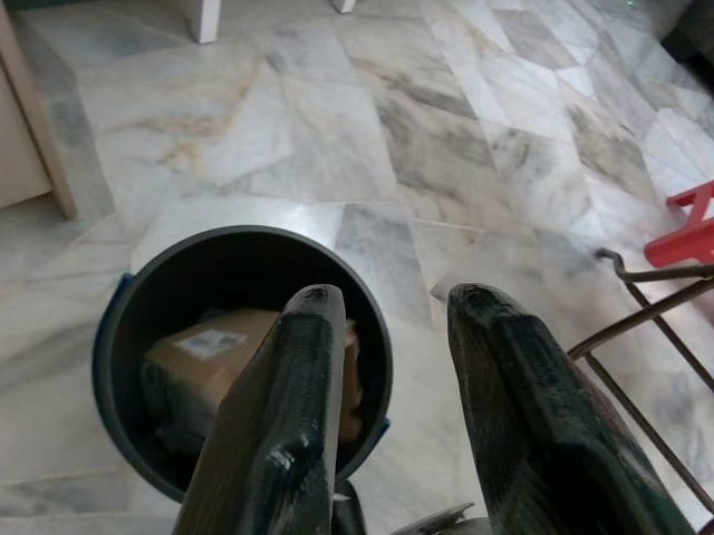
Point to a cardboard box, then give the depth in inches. [216, 353], 19.8in
